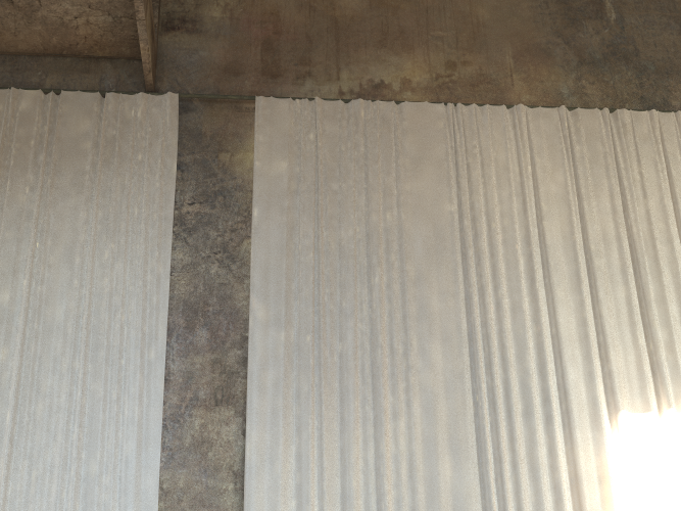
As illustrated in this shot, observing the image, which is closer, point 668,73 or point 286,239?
point 286,239

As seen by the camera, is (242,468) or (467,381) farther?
(467,381)

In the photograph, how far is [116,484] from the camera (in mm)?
9145

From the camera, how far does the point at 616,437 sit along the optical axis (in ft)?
33.0

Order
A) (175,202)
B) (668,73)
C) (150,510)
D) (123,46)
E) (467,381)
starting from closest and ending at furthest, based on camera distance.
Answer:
1. (150,510)
2. (467,381)
3. (175,202)
4. (123,46)
5. (668,73)

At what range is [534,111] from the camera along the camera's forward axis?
12.2 metres

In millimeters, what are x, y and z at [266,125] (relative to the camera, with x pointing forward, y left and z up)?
(11574, 940, 1637)

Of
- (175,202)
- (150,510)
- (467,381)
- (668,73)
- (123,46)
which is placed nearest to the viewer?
(150,510)

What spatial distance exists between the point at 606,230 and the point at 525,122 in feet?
5.93

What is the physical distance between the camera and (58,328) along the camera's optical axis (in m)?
9.92

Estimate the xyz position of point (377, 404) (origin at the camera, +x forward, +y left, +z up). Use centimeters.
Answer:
(988, -41, -165)

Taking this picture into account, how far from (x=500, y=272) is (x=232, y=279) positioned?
10.5ft

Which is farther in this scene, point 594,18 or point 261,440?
point 594,18

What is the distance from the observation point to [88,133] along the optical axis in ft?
36.9

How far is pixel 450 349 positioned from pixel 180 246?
3436 millimetres

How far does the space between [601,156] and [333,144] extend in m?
3.47

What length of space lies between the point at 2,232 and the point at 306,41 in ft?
15.9

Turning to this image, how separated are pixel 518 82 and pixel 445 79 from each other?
993mm

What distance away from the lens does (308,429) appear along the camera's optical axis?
9607 millimetres

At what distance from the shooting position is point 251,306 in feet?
33.9

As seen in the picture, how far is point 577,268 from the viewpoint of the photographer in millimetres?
11019

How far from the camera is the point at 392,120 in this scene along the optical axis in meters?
11.8

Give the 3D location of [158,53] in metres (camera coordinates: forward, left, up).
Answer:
(12.17, 2.43, 2.67)
